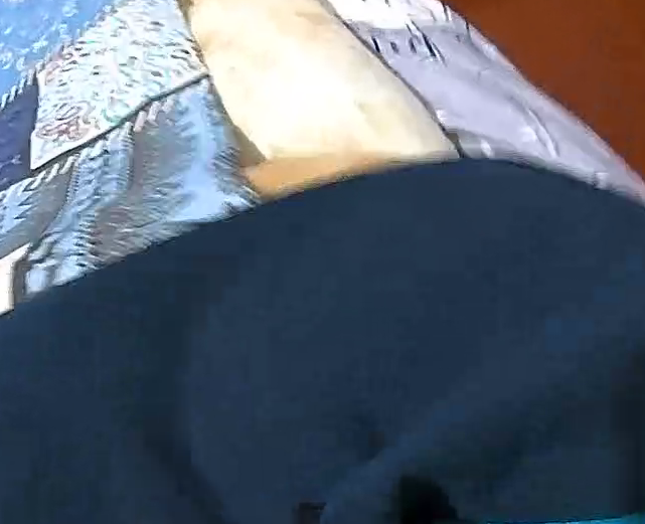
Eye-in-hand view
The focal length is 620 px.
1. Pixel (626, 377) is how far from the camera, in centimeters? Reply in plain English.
The distance from the camera to pixel (626, 377) is 9.6 cm.
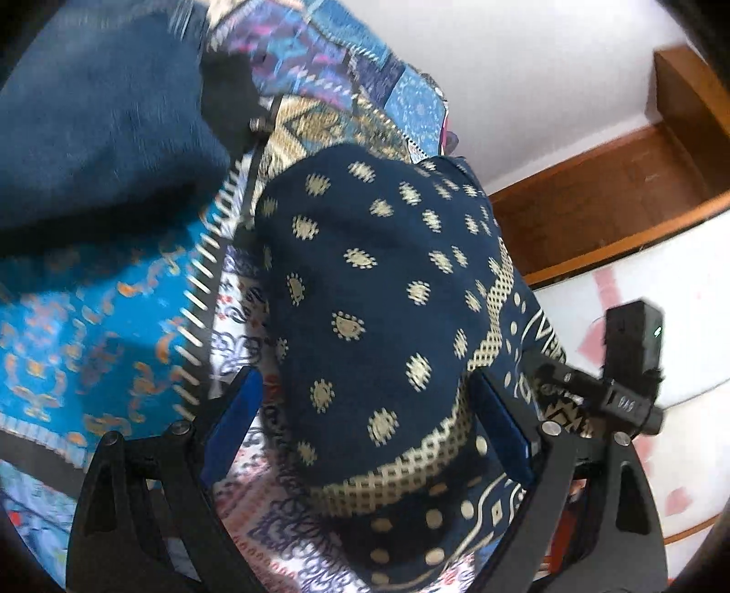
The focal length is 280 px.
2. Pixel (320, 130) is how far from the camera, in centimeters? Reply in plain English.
The distance from the camera to pixel (320, 130) is 19.7 cm.
